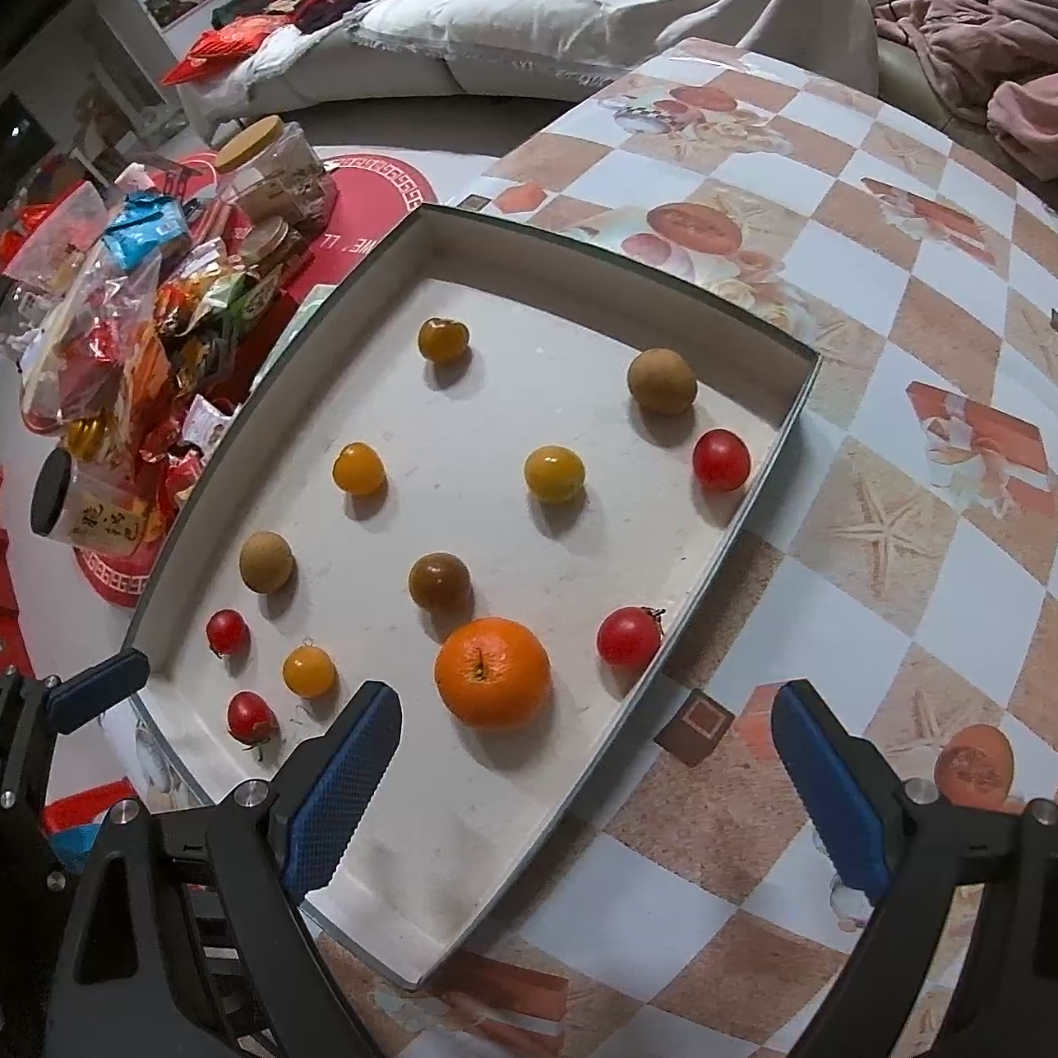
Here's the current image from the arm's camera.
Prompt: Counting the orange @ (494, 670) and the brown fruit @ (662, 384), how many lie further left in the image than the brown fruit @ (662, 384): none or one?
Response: one

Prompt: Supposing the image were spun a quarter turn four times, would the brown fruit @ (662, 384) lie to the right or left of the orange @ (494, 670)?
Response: right

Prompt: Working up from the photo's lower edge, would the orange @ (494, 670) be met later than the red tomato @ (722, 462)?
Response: no

